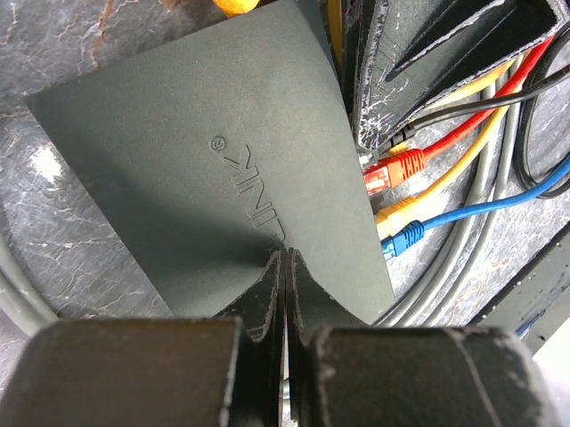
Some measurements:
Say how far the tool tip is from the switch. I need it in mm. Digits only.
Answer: 53
